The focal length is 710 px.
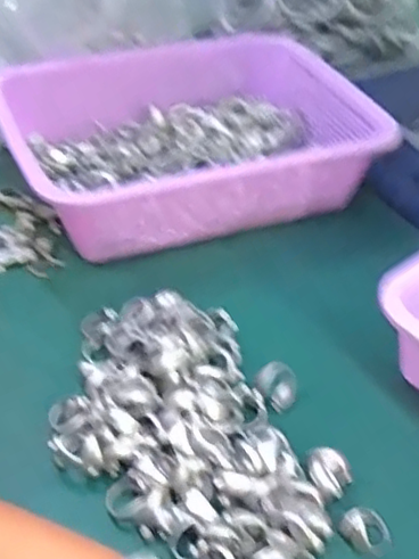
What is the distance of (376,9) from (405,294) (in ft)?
1.347

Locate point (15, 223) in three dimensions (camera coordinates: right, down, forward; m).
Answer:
(-0.160, -0.045, 0.596)

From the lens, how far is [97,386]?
1.475ft

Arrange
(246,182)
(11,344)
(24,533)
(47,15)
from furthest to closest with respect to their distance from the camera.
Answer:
(47,15) > (246,182) > (11,344) > (24,533)

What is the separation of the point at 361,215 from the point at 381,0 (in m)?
0.260

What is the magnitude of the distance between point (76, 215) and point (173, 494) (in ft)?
0.712

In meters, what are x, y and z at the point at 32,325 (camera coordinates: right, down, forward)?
(-0.129, 0.033, 0.518)

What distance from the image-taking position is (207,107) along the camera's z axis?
2.268ft

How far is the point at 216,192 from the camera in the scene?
1.835 feet

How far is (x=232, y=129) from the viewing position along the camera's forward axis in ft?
2.130

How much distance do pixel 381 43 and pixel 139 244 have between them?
1.313 feet

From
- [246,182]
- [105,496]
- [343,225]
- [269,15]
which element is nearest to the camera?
[105,496]

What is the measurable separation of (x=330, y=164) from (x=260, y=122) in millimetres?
91

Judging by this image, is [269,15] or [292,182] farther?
[269,15]

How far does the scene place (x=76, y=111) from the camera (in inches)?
27.06

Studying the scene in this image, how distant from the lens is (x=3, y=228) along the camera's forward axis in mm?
591

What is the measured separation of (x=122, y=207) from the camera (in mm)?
525

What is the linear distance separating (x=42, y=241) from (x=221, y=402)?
23.2cm

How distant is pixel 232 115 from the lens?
0.664 meters

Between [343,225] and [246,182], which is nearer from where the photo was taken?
[246,182]

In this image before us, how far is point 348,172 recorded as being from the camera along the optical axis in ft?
1.969

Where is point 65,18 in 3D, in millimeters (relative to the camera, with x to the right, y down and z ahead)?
(-136, -242, 706)

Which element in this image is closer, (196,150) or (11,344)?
(11,344)
